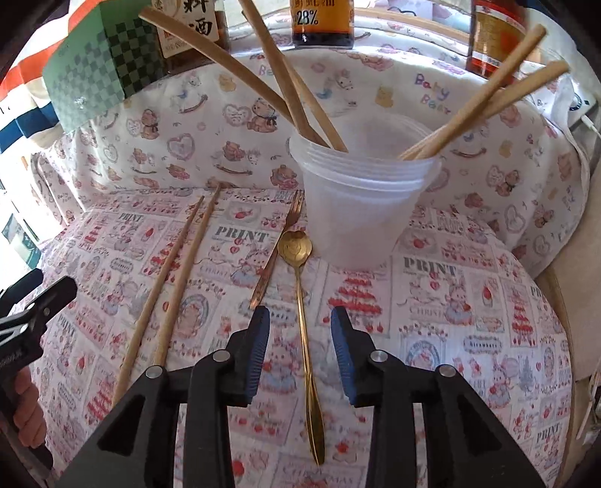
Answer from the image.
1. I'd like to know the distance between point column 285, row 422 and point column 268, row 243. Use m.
0.145
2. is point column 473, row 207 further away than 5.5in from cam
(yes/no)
Yes
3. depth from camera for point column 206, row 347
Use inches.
5.8
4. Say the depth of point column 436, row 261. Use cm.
18.1
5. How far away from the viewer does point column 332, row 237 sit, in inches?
6.3
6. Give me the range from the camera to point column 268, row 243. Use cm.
20.2
